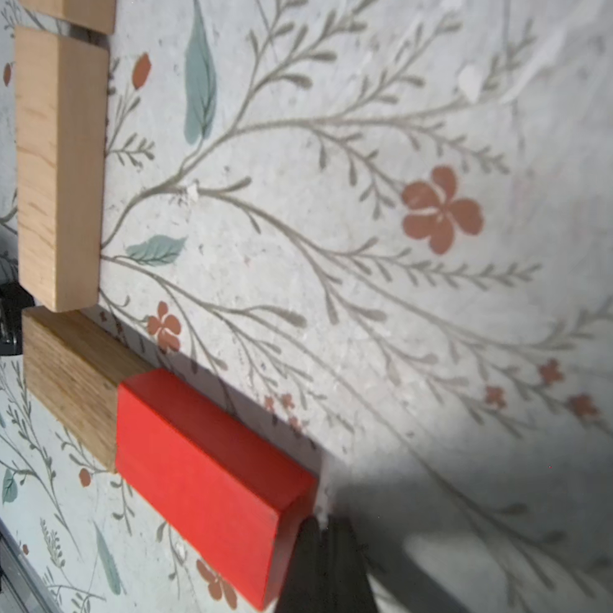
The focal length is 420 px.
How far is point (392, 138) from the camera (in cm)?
7.9
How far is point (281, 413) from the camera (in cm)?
10.6
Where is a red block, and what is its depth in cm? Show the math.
Pixel: (230, 491)
Edge pixels: (170, 524), (248, 429)
Apparent span = √((248 - 170)² + (524 - 429)²) = 123 px
Actual span ≈ 3.0 cm
Depth = focal length × actual span / apparent span = 420 × 3.0 / 123 = 10.2 cm
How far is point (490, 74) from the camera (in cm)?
6.8
